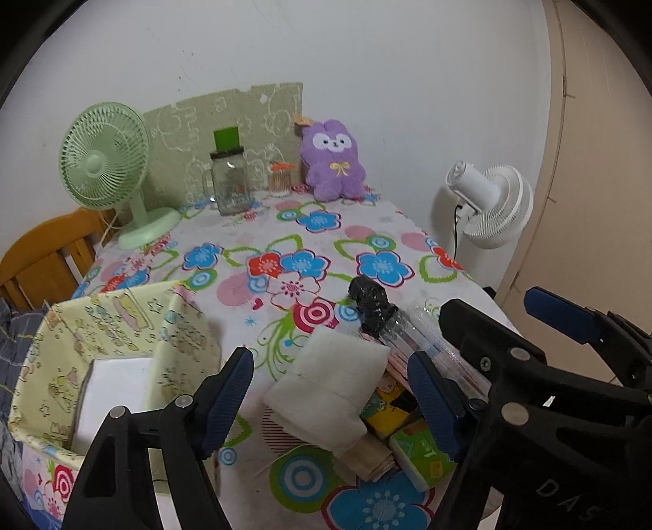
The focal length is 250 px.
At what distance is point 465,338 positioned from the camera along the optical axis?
0.084 metres

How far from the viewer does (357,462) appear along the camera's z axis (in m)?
0.146

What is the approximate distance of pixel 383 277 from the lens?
0.325m

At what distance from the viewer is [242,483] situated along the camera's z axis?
13.9 cm

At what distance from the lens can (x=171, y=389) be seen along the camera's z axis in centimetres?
11.9

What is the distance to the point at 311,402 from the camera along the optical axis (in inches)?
6.24

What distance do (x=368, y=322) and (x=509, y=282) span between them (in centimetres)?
125.6

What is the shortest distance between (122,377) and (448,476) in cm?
32.3

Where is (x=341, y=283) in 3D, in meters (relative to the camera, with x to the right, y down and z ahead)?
(0.017, -0.002, 0.317)

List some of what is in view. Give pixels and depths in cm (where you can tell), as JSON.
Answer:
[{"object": "floral tablecloth", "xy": [309, 236], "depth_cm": 41.1}, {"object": "wooden chair", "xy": [45, 252]}, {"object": "white folded cloth", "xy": [331, 383], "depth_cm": 16.7}, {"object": "purple plush toy", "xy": [331, 161], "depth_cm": 49.5}, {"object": "green desk fan", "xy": [105, 171]}, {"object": "glass jar", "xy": [230, 179]}]

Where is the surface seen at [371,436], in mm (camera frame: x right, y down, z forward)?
(32, 114, 162)

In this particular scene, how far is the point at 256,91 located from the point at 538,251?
127.6 centimetres

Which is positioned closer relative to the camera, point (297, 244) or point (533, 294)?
point (533, 294)

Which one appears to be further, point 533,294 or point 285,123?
point 285,123

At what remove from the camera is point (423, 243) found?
15.57 inches

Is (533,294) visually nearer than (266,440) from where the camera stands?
Yes

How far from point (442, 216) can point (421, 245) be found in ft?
1.794

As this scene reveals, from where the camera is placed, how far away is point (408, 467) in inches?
5.42
